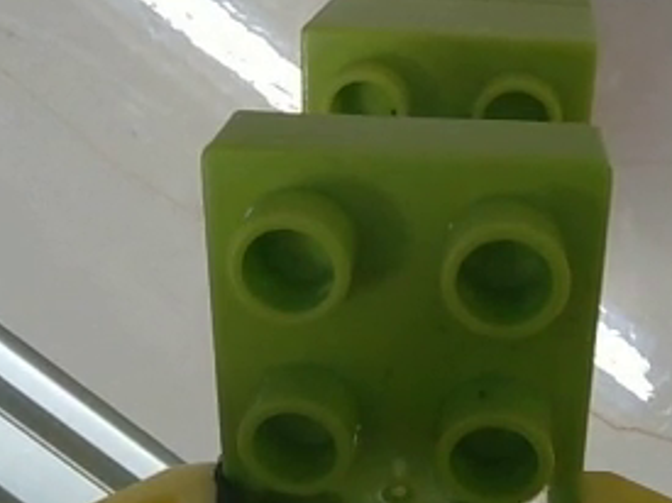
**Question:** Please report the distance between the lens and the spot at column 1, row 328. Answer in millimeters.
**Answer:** approx. 229 millimeters

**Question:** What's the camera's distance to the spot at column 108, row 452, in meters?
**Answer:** approx. 0.239 meters

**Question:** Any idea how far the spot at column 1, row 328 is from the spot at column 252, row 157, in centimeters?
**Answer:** approx. 17.2 centimeters

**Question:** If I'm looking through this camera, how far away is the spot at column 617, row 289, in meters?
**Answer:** approx. 0.192 meters

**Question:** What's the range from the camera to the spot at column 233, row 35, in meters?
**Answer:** approx. 0.185 meters

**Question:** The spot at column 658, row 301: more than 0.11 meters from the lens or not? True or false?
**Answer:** true

